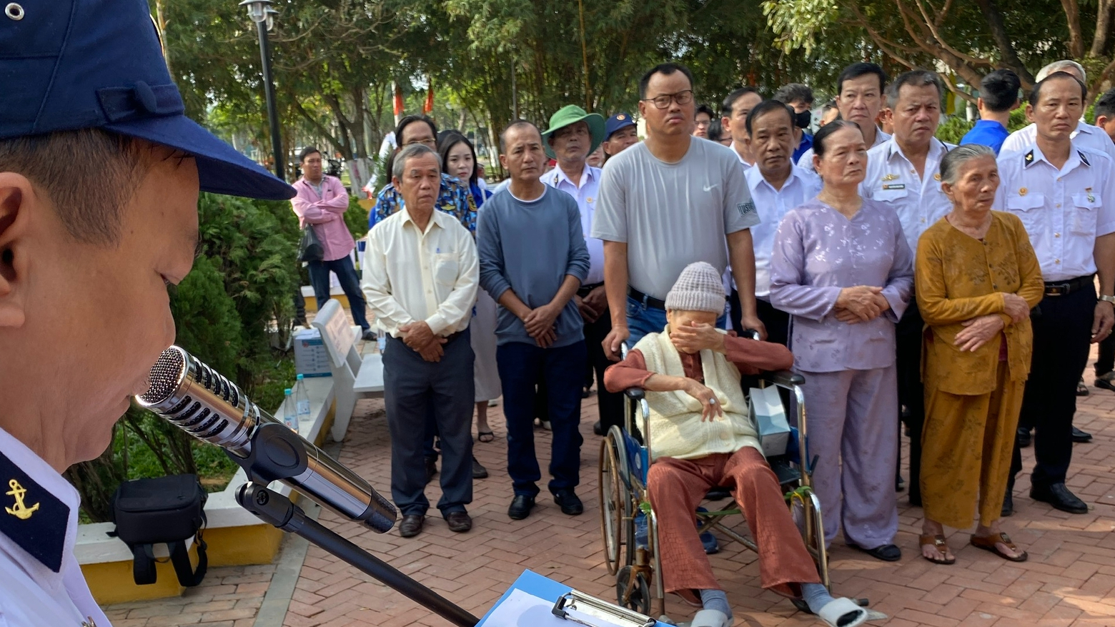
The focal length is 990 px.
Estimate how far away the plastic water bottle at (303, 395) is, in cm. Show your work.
Edges: (299, 374), (305, 421)
True span across the view ≈ 33.9 cm
Span in the image = √((305 - 299)² + (421 - 374)²) = 47 px
Depth = focal length · true span / span in the image = 990 · 33.9 / 47 = 714.1 cm
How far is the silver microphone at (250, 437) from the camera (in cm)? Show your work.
Edges: (151, 369), (392, 528)
True span across the view ≈ 37.4 cm
Span in the image = √((392 - 151)² + (528 - 369)²) = 289 px
Depth = focal length · true span / span in the image = 990 · 37.4 / 289 = 128.1 cm
